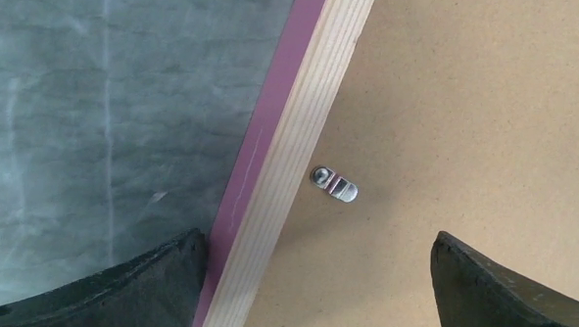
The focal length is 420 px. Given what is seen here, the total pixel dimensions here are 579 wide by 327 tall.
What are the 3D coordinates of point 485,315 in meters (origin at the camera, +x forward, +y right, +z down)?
(0.088, 0.043, 0.034)

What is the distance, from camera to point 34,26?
115mm

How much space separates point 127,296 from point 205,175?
5.9 centimetres

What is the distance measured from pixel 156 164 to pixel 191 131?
1.5cm

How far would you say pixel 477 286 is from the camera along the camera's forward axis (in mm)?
93

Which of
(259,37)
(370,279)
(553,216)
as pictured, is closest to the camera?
(259,37)

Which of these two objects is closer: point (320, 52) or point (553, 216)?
point (320, 52)

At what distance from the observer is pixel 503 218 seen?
22.5 centimetres

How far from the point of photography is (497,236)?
0.229 meters

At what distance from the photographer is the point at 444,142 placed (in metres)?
0.184

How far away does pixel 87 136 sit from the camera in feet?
0.422

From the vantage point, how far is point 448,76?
17.2 centimetres

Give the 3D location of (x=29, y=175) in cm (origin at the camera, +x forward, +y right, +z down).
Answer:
(12.6, -7.3, 0.4)

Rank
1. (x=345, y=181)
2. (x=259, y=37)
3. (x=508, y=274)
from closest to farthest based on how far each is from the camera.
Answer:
(x=508, y=274), (x=259, y=37), (x=345, y=181)

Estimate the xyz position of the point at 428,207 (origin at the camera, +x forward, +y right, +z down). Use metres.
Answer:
(0.195, 0.067, 0.021)

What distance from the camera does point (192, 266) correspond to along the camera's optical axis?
136 millimetres

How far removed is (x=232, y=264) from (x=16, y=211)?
0.065 meters

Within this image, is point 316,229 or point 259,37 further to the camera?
point 316,229

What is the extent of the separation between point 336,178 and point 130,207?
0.075 m

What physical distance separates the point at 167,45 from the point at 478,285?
107 mm

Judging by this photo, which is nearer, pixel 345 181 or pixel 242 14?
pixel 242 14

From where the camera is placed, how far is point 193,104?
0.138m

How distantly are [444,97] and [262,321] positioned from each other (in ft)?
0.402
